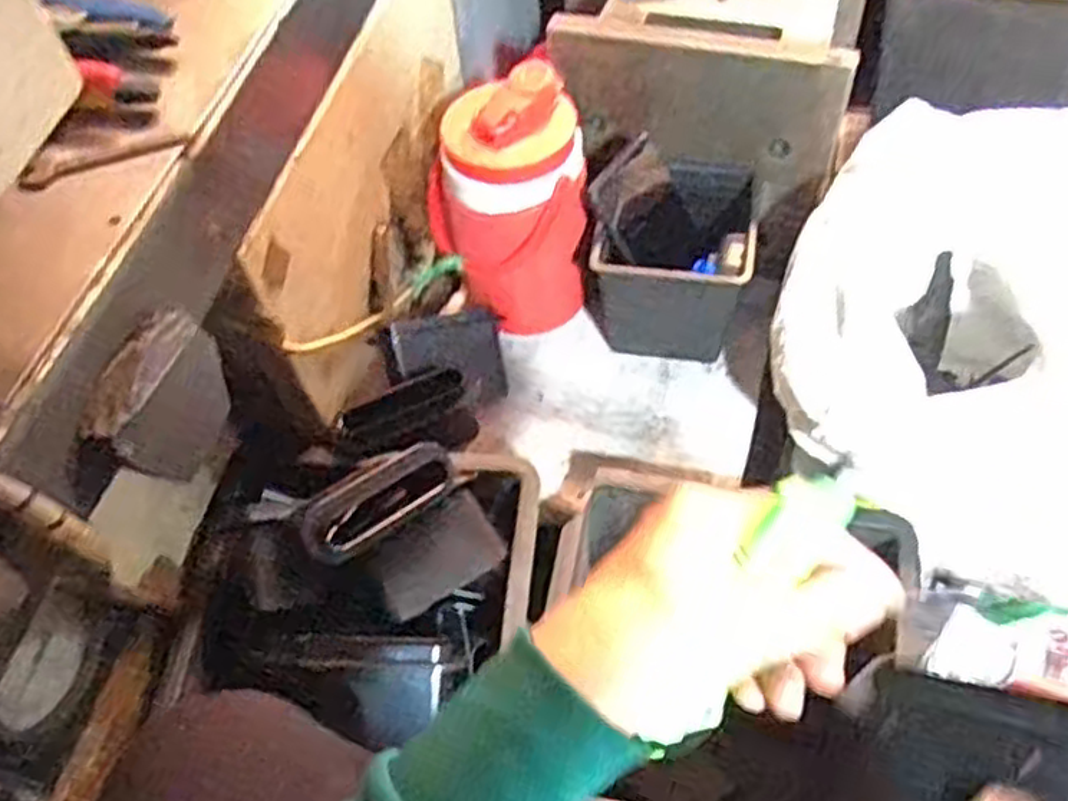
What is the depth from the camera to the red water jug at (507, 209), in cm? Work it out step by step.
Edge pixels: (536, 47), (545, 334)
Actual span across the view ≈ 24.6 cm
Span in the image = sqrt((545 - 536)^2 + (334 - 47)^2) = 287 px
Focal length ≈ 900 px
Depth = focal length * actual span / span in the image = 900 * 24.6 / 287 = 77.1 cm
